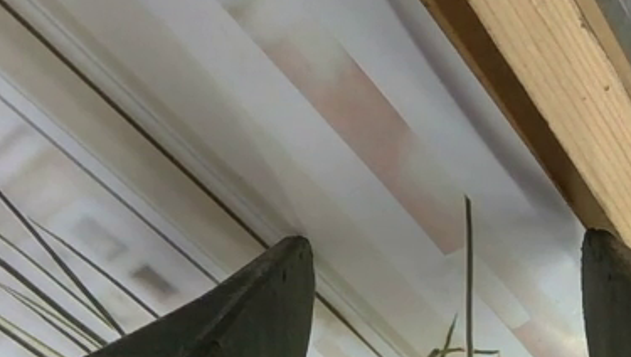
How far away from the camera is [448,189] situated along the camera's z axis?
0.479 ft

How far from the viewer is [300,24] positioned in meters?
0.130

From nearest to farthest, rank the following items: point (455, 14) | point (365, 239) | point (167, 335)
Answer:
1. point (167, 335)
2. point (455, 14)
3. point (365, 239)

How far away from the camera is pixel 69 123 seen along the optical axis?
14.1cm

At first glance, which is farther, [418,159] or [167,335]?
[418,159]

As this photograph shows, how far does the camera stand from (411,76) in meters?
0.134

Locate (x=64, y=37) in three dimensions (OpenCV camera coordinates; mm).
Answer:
(-42, -24, 133)

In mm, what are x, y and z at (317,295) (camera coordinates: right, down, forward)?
(1, 25, 160)

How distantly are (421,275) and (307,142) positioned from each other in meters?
0.040

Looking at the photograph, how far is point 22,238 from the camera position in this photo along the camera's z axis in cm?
15.4

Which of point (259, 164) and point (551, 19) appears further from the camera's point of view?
point (259, 164)

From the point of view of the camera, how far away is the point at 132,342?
0.319 feet

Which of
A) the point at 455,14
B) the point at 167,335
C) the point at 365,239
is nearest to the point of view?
the point at 167,335

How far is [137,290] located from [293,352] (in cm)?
4.2

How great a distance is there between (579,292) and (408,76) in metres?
0.067

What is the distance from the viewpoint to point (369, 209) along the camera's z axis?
0.149 metres

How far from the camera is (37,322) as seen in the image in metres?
0.164

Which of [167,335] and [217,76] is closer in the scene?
[167,335]

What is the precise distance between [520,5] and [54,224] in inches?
3.85

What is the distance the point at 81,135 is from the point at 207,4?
3.5 centimetres

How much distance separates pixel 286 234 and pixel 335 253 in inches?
0.43

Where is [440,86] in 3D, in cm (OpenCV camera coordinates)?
(2.4, -1.7, 13.5)

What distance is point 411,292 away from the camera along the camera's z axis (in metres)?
0.159
